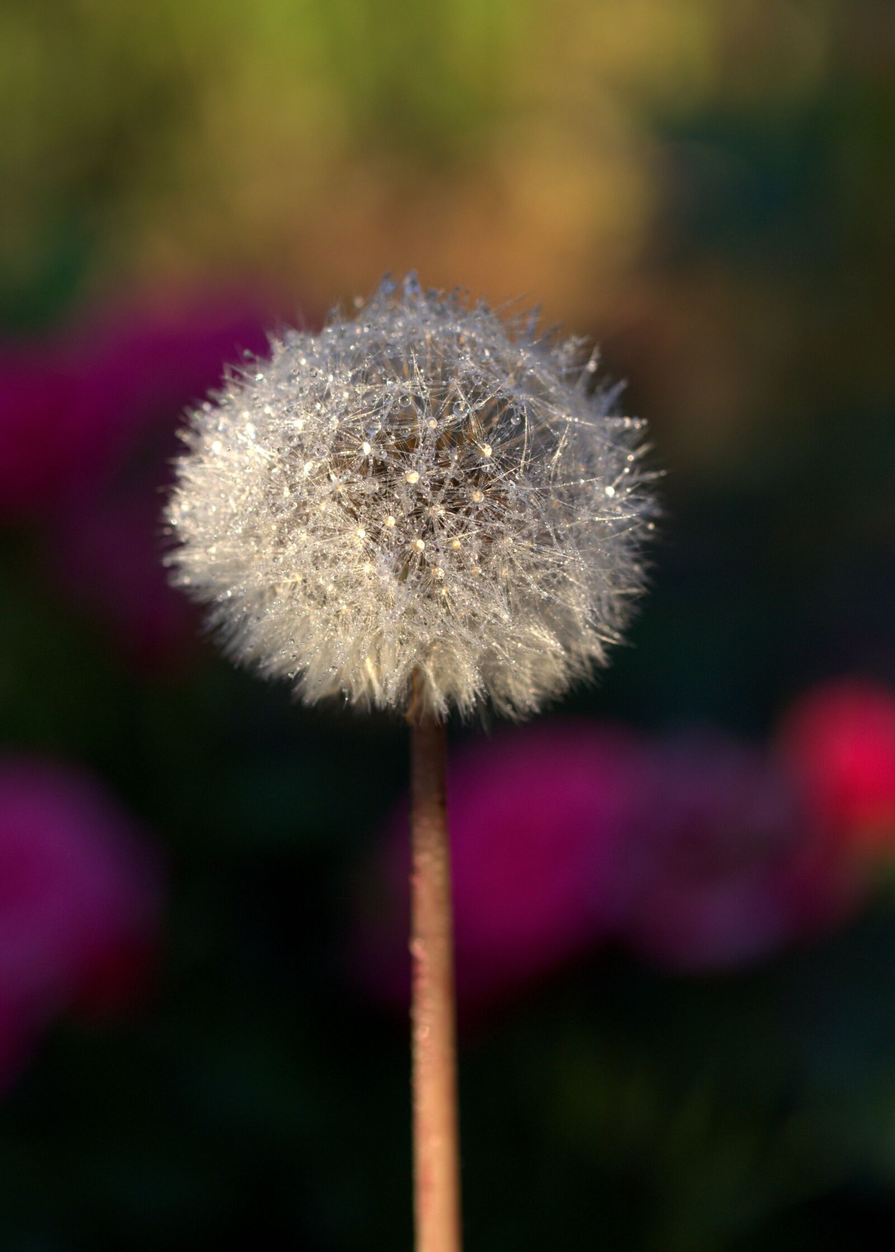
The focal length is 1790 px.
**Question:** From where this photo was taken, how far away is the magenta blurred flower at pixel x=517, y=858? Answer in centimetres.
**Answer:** 30.3cm

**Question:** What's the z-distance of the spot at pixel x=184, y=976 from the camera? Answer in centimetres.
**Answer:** 32.4cm

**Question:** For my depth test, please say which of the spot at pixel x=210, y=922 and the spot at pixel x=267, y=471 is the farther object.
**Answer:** The spot at pixel x=210, y=922

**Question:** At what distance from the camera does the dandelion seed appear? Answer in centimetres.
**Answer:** 17.0cm

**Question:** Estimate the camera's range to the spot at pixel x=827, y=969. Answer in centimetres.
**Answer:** 34.8cm

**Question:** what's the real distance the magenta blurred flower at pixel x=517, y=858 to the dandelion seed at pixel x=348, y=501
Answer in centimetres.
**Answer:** 14.5cm

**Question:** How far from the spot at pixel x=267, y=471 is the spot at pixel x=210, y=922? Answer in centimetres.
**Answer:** 17.9cm

